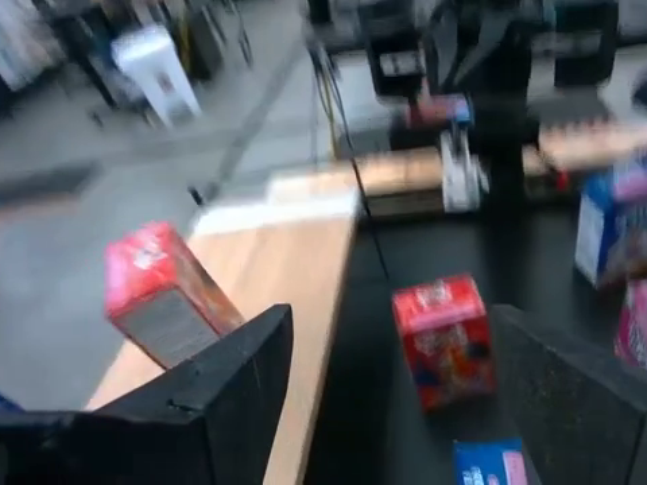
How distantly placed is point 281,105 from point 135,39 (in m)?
1.42

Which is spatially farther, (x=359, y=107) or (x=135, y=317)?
(x=359, y=107)

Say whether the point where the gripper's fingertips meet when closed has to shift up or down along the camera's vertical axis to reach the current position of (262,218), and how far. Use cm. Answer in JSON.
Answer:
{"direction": "up", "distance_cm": 4.6}

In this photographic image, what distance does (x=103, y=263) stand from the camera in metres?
2.32

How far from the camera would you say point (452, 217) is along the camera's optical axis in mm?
609

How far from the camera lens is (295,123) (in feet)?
9.67

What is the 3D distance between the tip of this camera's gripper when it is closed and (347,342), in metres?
0.41

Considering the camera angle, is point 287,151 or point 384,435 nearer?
point 384,435

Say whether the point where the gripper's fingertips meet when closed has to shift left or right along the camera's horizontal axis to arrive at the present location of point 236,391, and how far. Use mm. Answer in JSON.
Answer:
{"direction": "left", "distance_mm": 31}

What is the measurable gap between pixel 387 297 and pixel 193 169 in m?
2.54

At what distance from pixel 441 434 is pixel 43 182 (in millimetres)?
3710

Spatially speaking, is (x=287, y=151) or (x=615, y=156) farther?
(x=287, y=151)

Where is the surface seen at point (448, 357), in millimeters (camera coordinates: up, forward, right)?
(-101, 374, 110)

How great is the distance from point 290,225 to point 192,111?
11.473 ft

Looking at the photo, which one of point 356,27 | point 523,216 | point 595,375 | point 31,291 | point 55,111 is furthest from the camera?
point 55,111

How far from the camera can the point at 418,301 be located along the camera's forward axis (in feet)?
1.20

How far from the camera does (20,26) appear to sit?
4.43 m

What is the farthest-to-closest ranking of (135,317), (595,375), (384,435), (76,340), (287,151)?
(287,151)
(76,340)
(384,435)
(135,317)
(595,375)

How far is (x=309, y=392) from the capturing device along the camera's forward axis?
304 millimetres

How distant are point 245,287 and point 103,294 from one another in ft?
6.48

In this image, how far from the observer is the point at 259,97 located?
3460 millimetres

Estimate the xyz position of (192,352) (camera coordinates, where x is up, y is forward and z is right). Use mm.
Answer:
(-64, 259, -76)

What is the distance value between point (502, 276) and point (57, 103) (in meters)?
5.49

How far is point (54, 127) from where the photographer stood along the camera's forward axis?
13.909ft

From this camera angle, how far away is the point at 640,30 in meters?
0.75

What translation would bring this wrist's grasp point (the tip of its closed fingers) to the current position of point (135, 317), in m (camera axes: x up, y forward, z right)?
(-0.021, 0.135, -0.119)

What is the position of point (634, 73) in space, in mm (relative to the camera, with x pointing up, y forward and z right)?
(954, 2329, 1750)
